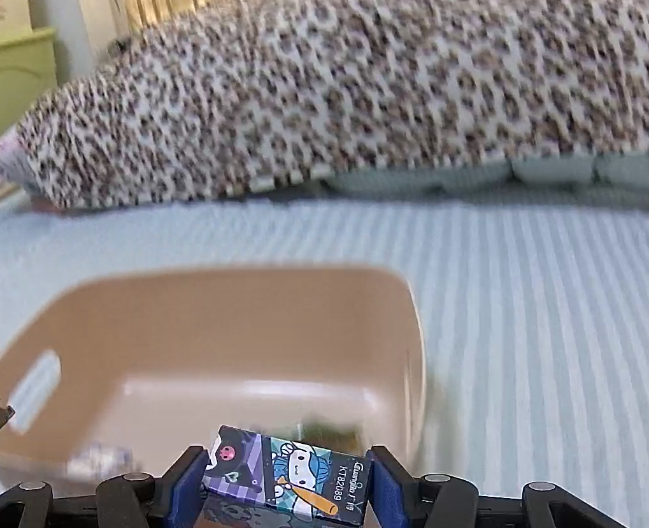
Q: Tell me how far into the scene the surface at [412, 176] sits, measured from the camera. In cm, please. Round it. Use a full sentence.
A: The surface at [412, 176] appears at a camera distance of 73cm.
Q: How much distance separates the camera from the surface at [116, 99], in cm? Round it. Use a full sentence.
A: Along the camera's viewing axis, the surface at [116, 99] is 81cm out.
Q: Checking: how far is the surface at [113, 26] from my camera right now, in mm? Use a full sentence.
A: The depth of the surface at [113, 26] is 1482mm.
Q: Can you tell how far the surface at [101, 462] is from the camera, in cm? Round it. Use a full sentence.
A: The range from the camera to the surface at [101, 462] is 31cm.
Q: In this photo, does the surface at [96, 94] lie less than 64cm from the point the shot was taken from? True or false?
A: false
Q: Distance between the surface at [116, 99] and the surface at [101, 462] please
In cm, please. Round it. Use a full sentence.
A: The surface at [116, 99] and the surface at [101, 462] sit about 72cm from each other.
